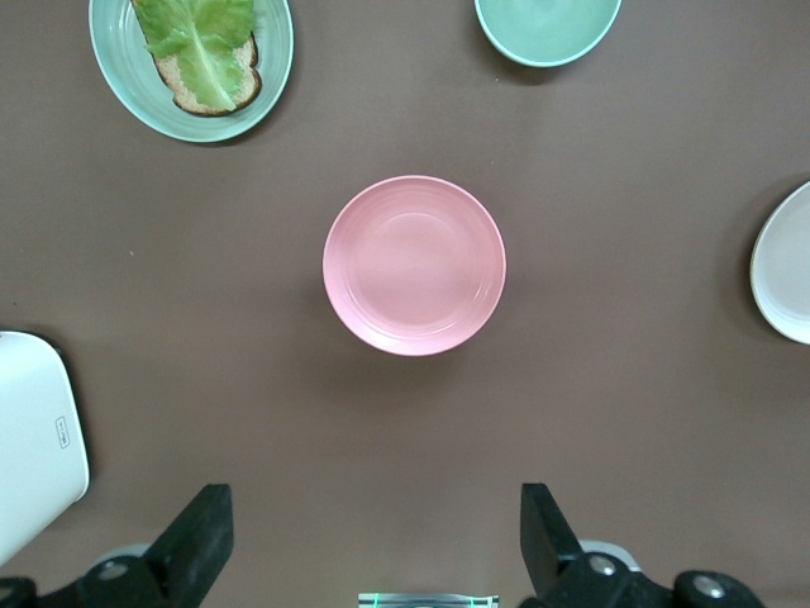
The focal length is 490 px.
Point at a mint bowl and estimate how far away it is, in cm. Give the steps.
Position in the image: (535, 32)
Edges: (485, 33), (605, 33)
Apparent size = 605 - 485 = 120 px
Actual size ≈ 11.0 cm
Distance from the camera = focal length · actual size / apparent size = 490 · 11.0 / 120 = 44.9 cm
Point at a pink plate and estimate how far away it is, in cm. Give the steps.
Position in the image: (414, 259)
Edges: (350, 202), (477, 329)
Apparent size = √((477 - 350)² + (329 - 202)²) = 180 px
Actual size ≈ 19.5 cm
Distance from the camera = focal length · actual size / apparent size = 490 · 19.5 / 180 = 53.1 cm
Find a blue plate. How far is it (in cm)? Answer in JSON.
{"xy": [124, 62], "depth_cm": 49.5}
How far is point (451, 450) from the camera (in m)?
0.615
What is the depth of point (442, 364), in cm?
58.7
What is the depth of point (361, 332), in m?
0.552
